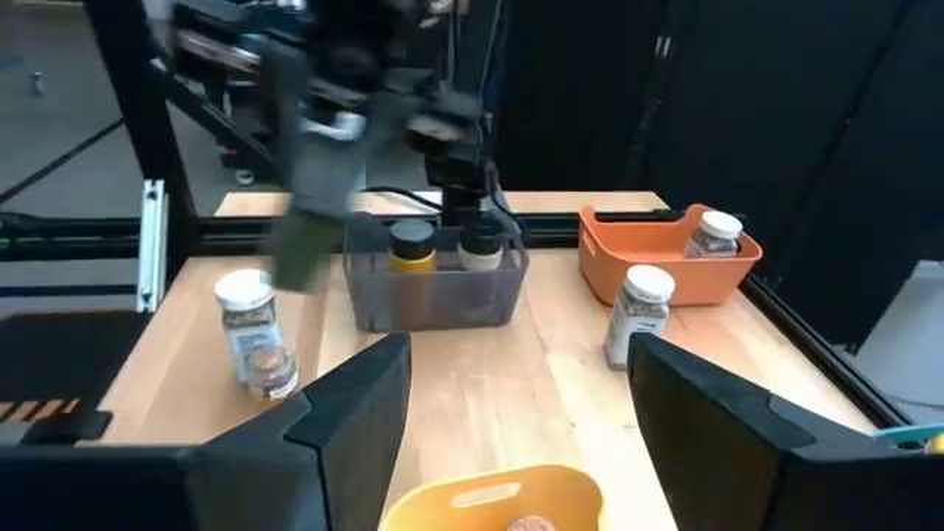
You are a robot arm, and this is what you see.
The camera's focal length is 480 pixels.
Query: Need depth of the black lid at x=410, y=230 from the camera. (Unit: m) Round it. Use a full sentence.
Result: The image puts the black lid at x=410, y=230 at a depth of 0.49m.
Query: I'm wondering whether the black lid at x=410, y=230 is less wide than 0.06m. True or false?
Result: true
